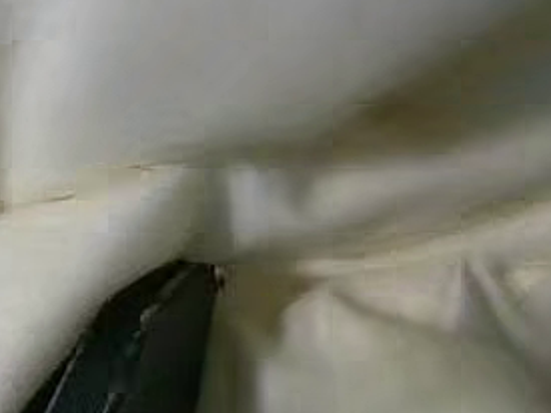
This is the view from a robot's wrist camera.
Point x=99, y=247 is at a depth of 9.0 centimetres.
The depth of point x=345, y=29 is 7.9 centimetres.
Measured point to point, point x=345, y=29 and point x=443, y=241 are 3.9 centimetres apart.
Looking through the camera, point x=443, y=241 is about 10.8 centimetres away.
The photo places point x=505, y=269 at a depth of 10.6 centimetres.
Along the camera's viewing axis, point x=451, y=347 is 10.3 centimetres out.
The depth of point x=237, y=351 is 10.8 centimetres.
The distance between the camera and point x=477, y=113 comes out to 9.7 centimetres.
